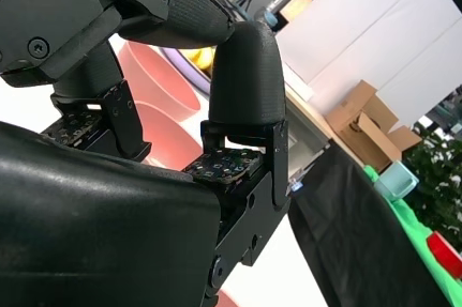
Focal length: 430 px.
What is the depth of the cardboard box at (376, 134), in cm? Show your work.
True span ≈ 39.5 cm
Endpoints: (345, 100), (400, 160)
Apparent span = √((400 − 345)² + (160 − 100)²) = 81 px
Distance = focal length × true span ÷ apparent span = 430 × 39.5 ÷ 81 = 209.7 cm
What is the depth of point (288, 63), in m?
2.14
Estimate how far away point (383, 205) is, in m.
0.97
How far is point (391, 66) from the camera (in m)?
2.22
